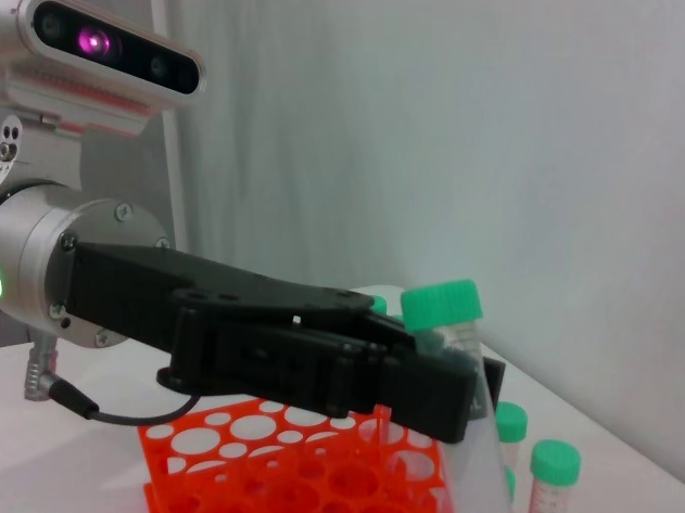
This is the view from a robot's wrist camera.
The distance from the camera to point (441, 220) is 67 cm.
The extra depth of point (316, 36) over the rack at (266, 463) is 45 cm.
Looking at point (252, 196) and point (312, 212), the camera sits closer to point (312, 212).
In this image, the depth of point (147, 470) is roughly 43 cm.
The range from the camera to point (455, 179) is 64 cm.
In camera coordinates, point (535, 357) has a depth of 58 cm.
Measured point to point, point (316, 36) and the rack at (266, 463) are 61 cm apart.
